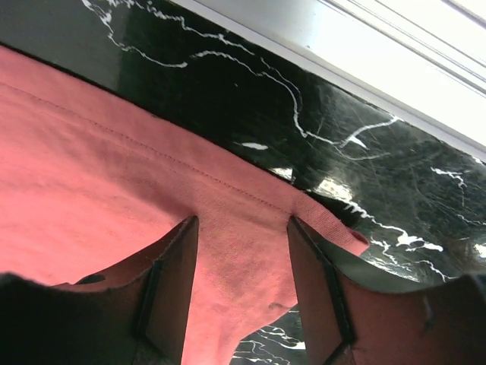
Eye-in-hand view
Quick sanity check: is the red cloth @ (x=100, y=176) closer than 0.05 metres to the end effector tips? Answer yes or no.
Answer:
No.
